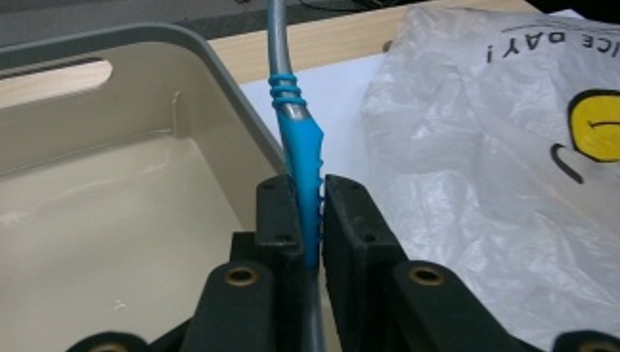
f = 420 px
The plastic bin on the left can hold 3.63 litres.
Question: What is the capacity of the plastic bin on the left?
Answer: 3.63 litres

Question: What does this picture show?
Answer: A gripper holds a toothbrush-like object above a table, with an open plastic bin on the left and a printed plastic bag on the right.

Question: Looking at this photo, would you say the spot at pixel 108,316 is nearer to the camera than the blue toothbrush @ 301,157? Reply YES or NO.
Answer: NO

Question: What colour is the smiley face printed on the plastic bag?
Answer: Yellow

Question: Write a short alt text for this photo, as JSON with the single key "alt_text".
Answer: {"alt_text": "Black gripper jaws around a slim handled item, between a plastic tub and a crinkled bag"}

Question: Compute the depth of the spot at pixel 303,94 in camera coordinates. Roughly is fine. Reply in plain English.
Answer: That's 0.37 m.

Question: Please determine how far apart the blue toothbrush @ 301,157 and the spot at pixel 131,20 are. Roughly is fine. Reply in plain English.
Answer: approx 1.73 m

